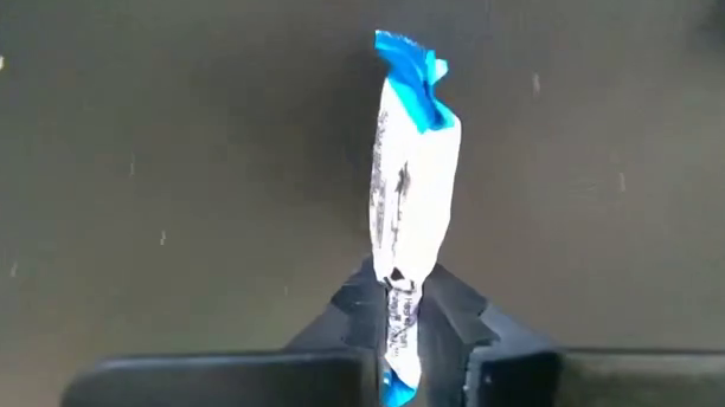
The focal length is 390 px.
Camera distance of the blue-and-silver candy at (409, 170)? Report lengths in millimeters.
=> 77 millimeters
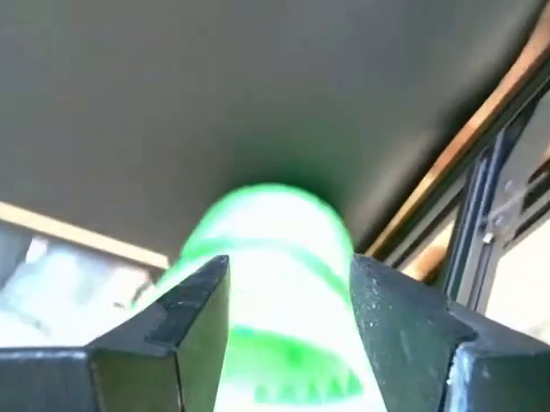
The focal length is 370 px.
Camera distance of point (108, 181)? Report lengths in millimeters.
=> 284 millimeters
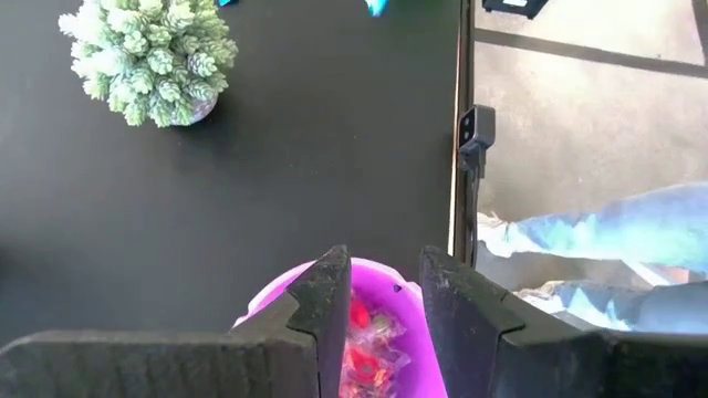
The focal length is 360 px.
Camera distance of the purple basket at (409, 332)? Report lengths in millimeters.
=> 350 millimeters
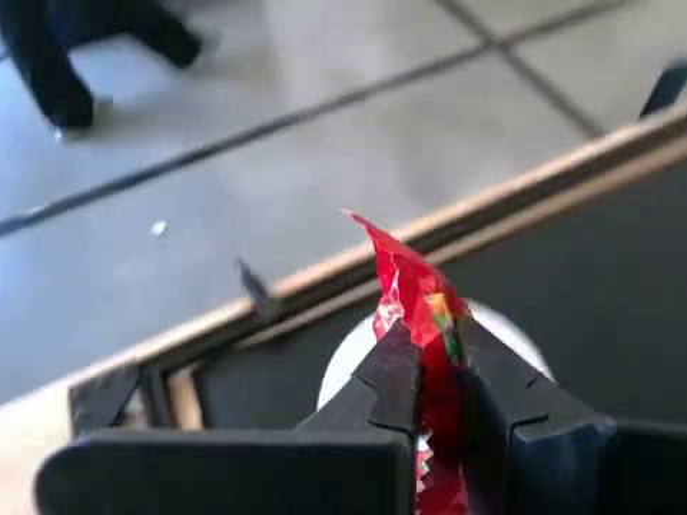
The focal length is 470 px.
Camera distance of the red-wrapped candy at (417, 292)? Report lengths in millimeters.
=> 106 millimeters
